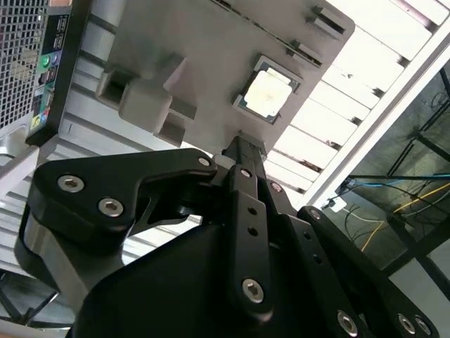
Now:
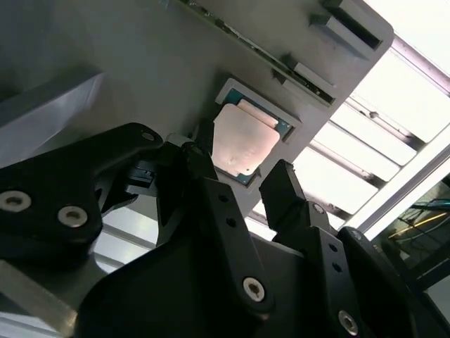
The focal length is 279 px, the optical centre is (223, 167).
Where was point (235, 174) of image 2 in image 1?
[265, 116]
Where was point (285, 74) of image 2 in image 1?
[294, 50]
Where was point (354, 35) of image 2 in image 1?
[330, 27]
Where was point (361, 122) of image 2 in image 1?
[341, 80]
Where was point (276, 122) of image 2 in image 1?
[289, 80]
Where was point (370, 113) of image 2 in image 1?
[348, 75]
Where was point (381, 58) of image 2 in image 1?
[349, 39]
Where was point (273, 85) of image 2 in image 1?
[287, 58]
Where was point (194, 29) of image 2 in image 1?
[241, 29]
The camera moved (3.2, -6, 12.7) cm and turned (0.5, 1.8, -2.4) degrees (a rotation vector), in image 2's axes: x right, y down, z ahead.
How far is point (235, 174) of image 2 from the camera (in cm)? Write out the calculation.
In image 1: (265, 116)
Lens distortion: small
Corrected for the turn = (265, 116) rotated by (-0.5, -1.8, 2.4) degrees = (258, 120)
Disparity in y = 120 - 174 = -54 px
Pixels from centre = 120 - 167 = -47 px
Depth = (focal length * move down - pixels from centre * move ahead) / disparity = (279 * (-6) - (-47) * 12.7) / (-54) = (-1674 - (-596.9)) / (-54) = -1077.1 / (-54) = 19.9 cm
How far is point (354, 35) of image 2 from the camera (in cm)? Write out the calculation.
In image 1: (330, 27)
Lens distortion: small
Corrected for the turn = (330, 27) rotated by (-0.5, -1.8, 2.4) degrees = (325, 36)
Disparity in x = 325 - 354 = -29 px
Pixels from centre = 325 - 223 = 102 px
Depth = (focal length * move right - pixels from centre * move ahead) / disparity = (279 * 3.2 - 102 * 12.7) / (-29) = (892.8 - 1295.4) / (-29) = -402.6 / (-29) = 13.9 cm
